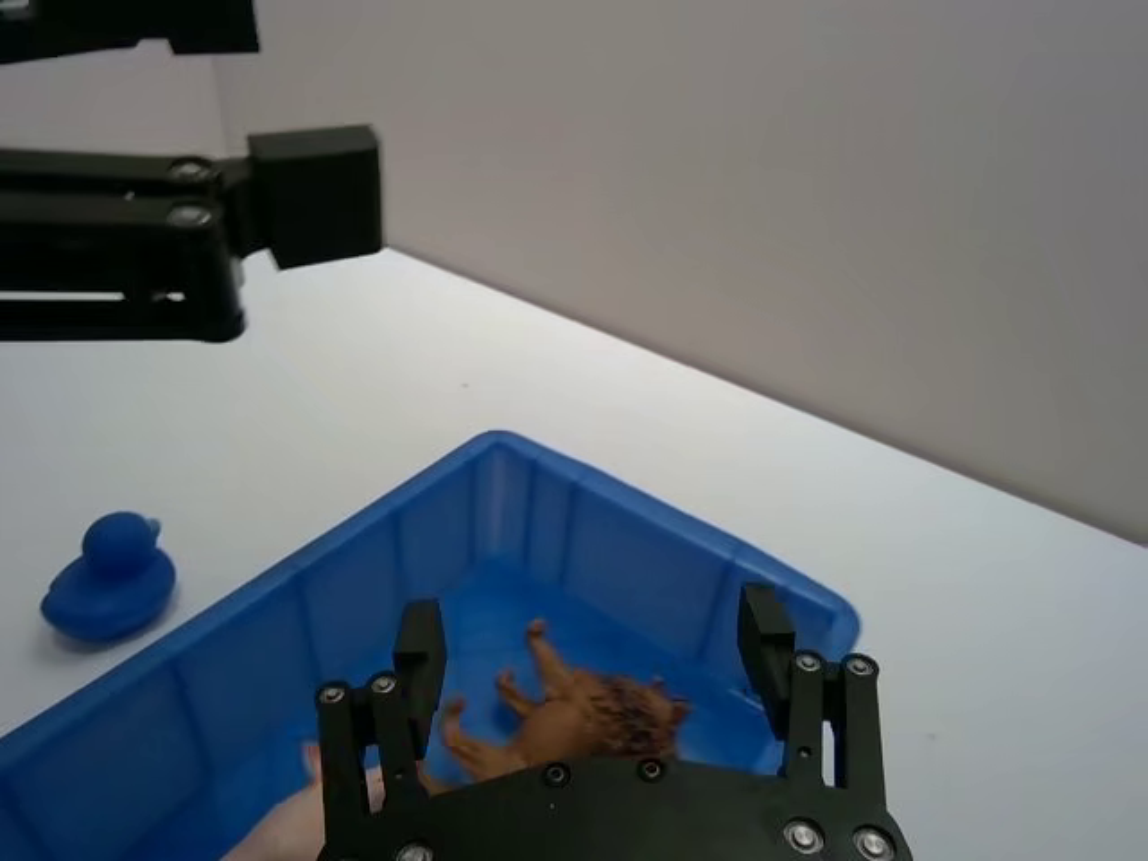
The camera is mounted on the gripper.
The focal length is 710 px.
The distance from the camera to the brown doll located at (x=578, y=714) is 10.1 in.
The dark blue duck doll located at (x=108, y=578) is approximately 1.6 in in width.
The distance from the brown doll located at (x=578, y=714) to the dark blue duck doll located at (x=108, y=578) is 8.1 in.
